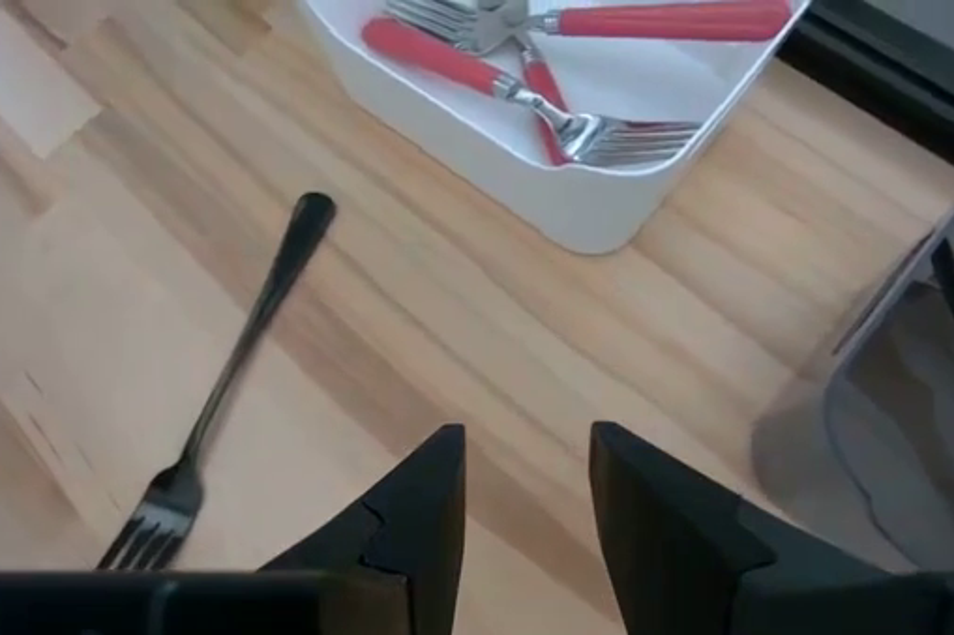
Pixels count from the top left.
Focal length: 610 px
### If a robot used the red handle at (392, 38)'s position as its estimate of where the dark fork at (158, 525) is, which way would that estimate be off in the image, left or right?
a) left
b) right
b

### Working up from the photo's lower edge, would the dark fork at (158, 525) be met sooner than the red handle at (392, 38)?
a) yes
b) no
a

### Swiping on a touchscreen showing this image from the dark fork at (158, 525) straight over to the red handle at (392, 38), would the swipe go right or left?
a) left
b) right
b

